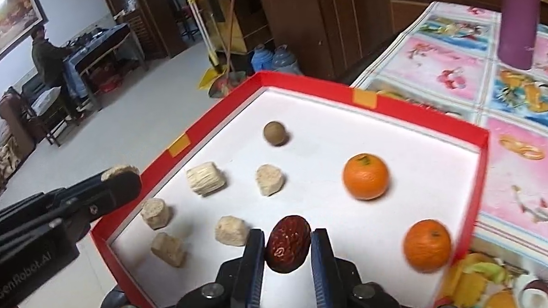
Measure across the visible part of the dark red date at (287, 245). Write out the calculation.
Real size ~ 2.8 cm
Endpoints: (279, 273), (298, 215)
Size in pixels = sqrt((298 - 279)**2 + (273 - 215)**2) = 61 px
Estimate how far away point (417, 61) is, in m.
0.34
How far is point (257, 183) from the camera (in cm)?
22.7
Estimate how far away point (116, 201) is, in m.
0.14
